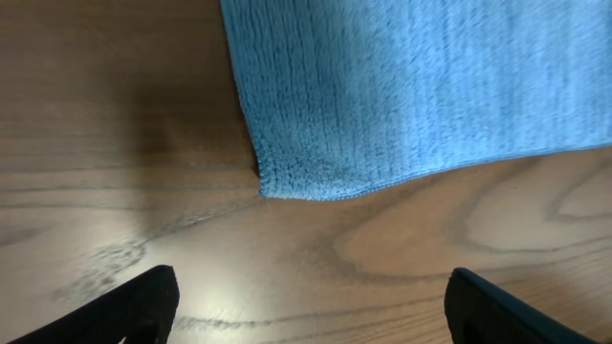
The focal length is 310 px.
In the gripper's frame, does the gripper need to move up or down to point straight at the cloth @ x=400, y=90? In the end effector's frame, pointing straight at the cloth @ x=400, y=90 requires the gripper to move up.
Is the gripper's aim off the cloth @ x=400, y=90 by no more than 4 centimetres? No
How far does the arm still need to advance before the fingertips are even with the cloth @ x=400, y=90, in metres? The forward offset of the cloth @ x=400, y=90 from the gripper's fingertips along the tool axis is 0.107 metres.
